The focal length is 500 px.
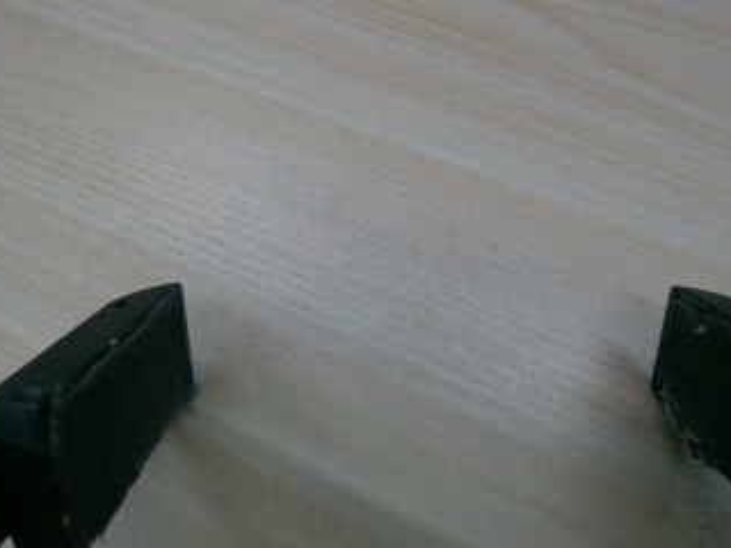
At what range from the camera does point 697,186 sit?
4.67 inches

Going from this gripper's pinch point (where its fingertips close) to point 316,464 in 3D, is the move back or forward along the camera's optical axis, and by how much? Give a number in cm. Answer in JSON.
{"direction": "back", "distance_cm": 2.0}

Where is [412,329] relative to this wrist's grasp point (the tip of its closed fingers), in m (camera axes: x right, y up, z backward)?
(-0.002, -0.005, 0.008)

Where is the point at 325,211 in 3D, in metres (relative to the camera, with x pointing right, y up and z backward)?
(-0.009, 0.015, -0.118)

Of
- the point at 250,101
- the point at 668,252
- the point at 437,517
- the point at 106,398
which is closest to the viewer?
the point at 106,398

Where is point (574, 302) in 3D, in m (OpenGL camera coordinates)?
(0.045, -0.006, -0.106)

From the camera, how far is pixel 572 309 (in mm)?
105

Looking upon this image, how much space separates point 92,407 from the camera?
0.061 meters

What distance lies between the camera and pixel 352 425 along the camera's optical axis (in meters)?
0.095

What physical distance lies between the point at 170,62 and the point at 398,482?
0.127 m

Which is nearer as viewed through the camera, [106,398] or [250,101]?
[106,398]

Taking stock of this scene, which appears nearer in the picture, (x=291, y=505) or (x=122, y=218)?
(x=291, y=505)

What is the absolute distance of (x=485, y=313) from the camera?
4.13 inches

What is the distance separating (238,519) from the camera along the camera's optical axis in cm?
8.8

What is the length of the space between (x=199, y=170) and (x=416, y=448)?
8.3 centimetres

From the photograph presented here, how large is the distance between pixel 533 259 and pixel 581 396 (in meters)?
0.031

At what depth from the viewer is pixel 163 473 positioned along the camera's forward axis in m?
0.092

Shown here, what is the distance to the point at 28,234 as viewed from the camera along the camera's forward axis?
0.116m

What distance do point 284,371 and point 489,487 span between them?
4.5 centimetres

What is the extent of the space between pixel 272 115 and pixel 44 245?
0.206 feet

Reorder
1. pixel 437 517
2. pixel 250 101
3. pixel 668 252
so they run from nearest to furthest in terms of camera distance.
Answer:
pixel 437 517, pixel 668 252, pixel 250 101

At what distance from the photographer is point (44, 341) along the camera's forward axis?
0.342 ft

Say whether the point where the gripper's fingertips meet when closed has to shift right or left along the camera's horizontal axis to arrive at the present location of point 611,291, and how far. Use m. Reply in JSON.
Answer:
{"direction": "right", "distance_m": 0.042}

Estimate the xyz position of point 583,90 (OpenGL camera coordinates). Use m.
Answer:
(0.060, 0.051, -0.134)

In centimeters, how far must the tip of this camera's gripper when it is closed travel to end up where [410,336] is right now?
1.1

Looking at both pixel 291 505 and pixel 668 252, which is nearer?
pixel 291 505
